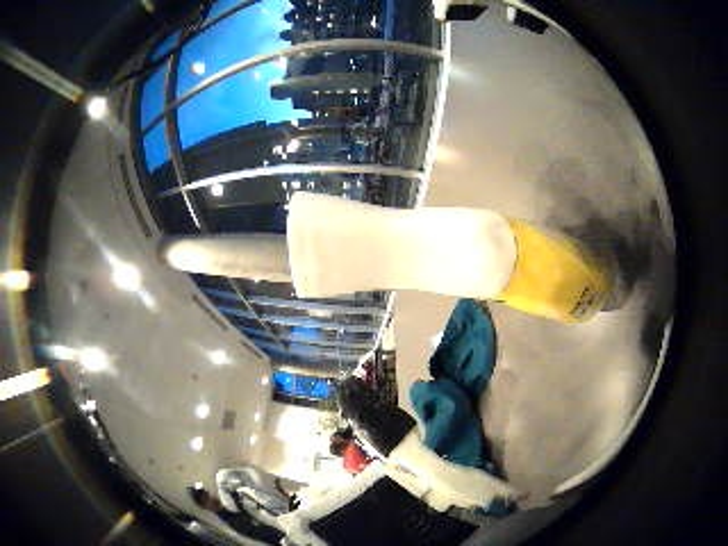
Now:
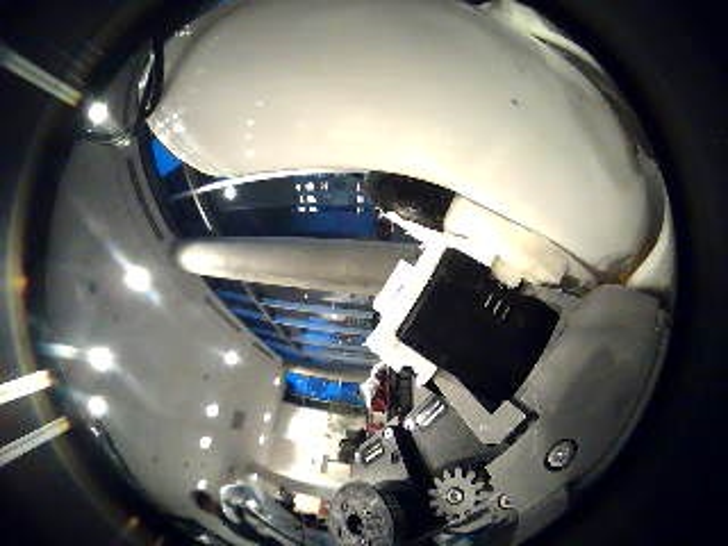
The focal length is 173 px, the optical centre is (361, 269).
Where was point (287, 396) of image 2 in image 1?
[276, 396]
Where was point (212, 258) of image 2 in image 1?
[198, 253]
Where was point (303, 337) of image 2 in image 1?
[291, 335]
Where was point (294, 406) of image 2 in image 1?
[283, 404]
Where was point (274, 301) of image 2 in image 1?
[261, 298]
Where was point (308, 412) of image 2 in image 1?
[297, 411]
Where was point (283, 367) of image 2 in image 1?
[270, 366]
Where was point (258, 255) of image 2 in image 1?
[245, 251]
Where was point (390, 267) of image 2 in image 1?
hidden
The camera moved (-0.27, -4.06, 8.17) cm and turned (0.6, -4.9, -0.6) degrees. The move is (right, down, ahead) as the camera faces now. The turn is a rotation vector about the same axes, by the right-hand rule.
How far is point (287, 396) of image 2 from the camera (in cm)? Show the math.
Same point in image 1: (276, 396)
Lens distortion: too large to triangulate
Estimated depth ≈ 526.9 cm
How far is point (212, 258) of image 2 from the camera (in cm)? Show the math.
Same point in image 1: (198, 253)
Lens distortion: too large to triangulate
Estimated depth ≈ 180.2 cm
